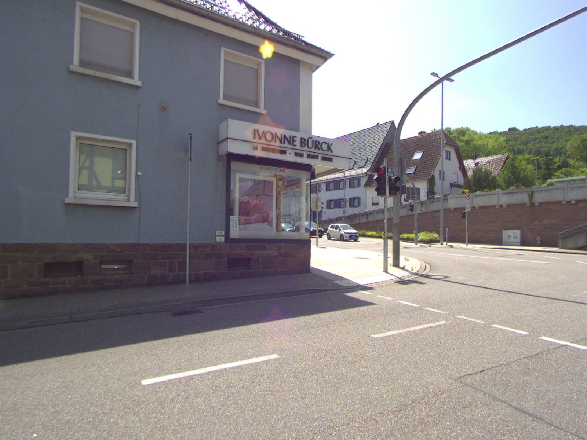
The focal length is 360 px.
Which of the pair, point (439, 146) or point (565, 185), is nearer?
point (565, 185)

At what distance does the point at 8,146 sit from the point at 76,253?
236 centimetres

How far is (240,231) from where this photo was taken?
1009cm

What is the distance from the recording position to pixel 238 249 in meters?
9.61

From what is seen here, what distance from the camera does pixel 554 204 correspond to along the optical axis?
98.5 feet

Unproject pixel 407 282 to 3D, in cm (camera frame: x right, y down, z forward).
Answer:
(289, 153, 924)

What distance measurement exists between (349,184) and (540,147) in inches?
1398

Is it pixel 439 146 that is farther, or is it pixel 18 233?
pixel 439 146

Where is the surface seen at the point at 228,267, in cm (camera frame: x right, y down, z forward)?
(-172, 121, 951)

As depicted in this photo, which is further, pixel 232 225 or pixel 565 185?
pixel 565 185

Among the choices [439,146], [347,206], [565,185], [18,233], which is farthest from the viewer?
[347,206]

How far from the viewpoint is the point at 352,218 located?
4900 centimetres

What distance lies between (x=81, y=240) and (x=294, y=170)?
5786 millimetres

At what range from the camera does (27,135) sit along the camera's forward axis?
7119 millimetres

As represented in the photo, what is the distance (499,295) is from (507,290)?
28.1 inches

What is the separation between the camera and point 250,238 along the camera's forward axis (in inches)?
388

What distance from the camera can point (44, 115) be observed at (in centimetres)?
728

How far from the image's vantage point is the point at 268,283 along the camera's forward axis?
341 inches

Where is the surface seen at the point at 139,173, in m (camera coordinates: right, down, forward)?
(-3.56, -1.04, 8.29)

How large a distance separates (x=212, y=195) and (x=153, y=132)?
2.01 m

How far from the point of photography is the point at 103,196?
7.98m

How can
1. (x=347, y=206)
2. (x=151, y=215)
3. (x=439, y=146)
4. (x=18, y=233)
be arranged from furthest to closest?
(x=347, y=206)
(x=439, y=146)
(x=151, y=215)
(x=18, y=233)

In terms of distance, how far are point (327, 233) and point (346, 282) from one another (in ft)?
83.6
